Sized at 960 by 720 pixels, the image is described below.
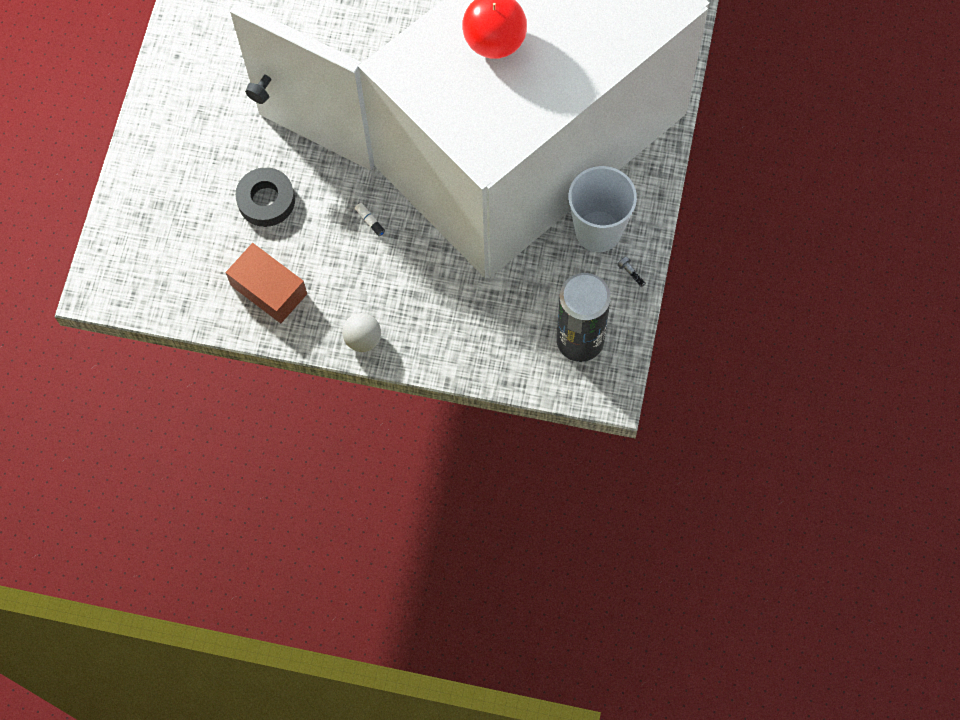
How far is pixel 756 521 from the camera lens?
2.486 metres

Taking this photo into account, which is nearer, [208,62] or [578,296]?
[578,296]

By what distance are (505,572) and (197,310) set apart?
0.768 metres

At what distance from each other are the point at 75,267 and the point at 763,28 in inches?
52.76

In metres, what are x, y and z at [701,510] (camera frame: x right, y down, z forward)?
(0.328, 0.223, 2.493)

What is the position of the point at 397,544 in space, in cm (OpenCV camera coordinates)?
(-12.2, 27.2, 248.3)

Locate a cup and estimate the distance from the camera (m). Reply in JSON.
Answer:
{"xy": [601, 206], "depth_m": 1.912}

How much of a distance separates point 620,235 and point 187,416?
93.2cm

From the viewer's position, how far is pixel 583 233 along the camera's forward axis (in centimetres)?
186.1

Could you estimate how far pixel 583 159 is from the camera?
1827 mm

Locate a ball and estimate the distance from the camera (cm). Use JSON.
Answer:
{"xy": [361, 332], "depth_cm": 183.5}

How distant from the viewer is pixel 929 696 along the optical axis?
239.4 centimetres

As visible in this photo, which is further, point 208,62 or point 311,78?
point 208,62

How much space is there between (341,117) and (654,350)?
87.7 centimetres

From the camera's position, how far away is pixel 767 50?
9.054 ft

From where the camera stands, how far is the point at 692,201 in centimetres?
266.8

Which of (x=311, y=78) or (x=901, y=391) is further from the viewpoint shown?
(x=901, y=391)

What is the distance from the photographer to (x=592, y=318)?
5.710 feet

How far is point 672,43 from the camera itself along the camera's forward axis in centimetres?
175.6
